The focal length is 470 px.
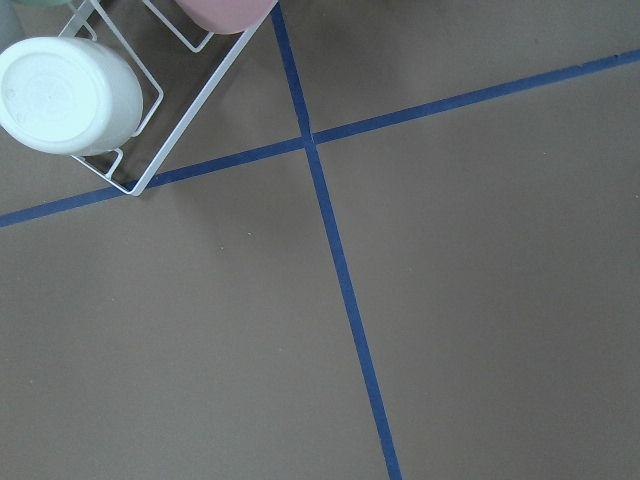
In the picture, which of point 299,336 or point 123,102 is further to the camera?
point 299,336

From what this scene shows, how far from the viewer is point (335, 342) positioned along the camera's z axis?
1.263 feet

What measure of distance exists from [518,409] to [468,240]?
0.473 feet

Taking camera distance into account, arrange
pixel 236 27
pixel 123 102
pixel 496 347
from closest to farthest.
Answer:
pixel 123 102
pixel 236 27
pixel 496 347

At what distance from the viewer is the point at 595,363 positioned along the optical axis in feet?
1.247

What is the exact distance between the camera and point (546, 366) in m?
0.381

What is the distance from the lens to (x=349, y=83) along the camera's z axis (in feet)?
1.279

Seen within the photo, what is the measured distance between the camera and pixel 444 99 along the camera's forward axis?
0.388m

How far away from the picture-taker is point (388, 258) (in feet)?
1.266

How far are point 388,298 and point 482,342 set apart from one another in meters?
0.085

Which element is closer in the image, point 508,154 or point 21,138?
point 21,138

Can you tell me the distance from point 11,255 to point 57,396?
4.93 inches

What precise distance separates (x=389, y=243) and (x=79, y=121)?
24.2cm

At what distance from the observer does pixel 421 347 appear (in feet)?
1.258

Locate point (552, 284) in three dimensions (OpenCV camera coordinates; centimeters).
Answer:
(19.1, 3.4, 38.2)

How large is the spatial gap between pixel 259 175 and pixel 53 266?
0.190m

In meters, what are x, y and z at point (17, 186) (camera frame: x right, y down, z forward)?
(-0.258, -0.048, 0.394)

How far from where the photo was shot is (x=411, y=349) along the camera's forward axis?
0.384 metres

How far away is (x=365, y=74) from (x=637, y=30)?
0.755 feet

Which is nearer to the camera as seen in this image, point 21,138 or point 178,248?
point 21,138

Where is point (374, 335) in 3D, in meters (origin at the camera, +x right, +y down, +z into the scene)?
(0.045, 0.077, 0.385)

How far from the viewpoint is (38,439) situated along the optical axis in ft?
1.274

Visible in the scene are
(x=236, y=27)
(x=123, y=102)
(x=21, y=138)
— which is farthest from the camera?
(x=236, y=27)
